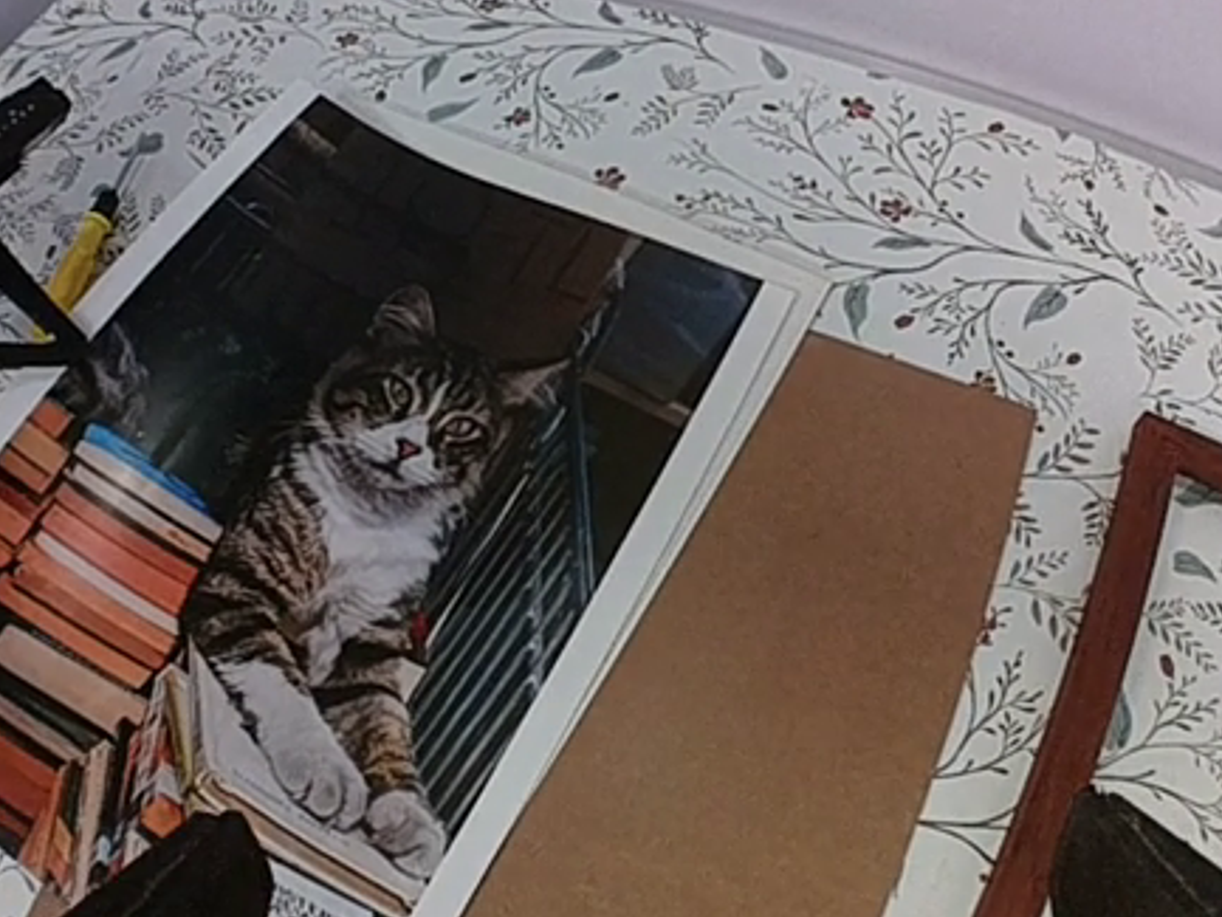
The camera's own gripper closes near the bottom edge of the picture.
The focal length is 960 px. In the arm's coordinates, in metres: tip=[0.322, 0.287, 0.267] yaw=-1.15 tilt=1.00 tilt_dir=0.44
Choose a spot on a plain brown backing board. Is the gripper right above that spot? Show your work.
Plain brown backing board: pixel (678, 907)
Spot straight below the gripper: (681, 906)
Error right in the image ≈ -0.001 m
Error up in the image ≈ 0.000 m
Image right, in the arm's axes = (cos(yaw), sin(yaw)) = (cos(-1.15), sin(-1.15)) = (0.408, -0.913)
Image up, in the arm's axes = (-sin(yaw), cos(yaw)) = (0.913, 0.408)
Move = error right × image right + error up × image up = -0.001 × (0.408, -0.913) + 0.000 × (0.913, 0.408) = (0.000, 0.001) m
New position = tip + move = (0.322, 0.287) + (0.000, 0.001) = (0.322, 0.288) m
Length of the move = √(0.000² + 0.001²) = 0.001 m
Lined up (within 0.02 m)? 0.001 < 0.02, so yes
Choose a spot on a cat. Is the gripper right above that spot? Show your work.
Cat: pixel (303, 605)
Spot straight below the gripper: (681, 906)
Error right in the image ≈ -0.151 m
Error up in the image ≈ 0.118 m
Image right, in the arm's axes = (cos(yaw), sin(yaw)) = (cos(-1.15), sin(-1.15)) = (0.408, -0.913)
Image up, in the arm's axes = (-sin(yaw), cos(yaw)) = (0.913, 0.408)
Move = error right × image right + error up × image up = -0.151 × (0.408, -0.913) + 0.118 × (0.913, 0.408) = (0.046, 0.186) m
New position = tip + move = (0.322, 0.287) + (0.046, 0.186) = (0.368, 0.473) m
Length of the move = √(0.046² + 0.186²) = 0.192 m
Lined up (within 0.02 m)? 0.192 ≥ 0.02, so no
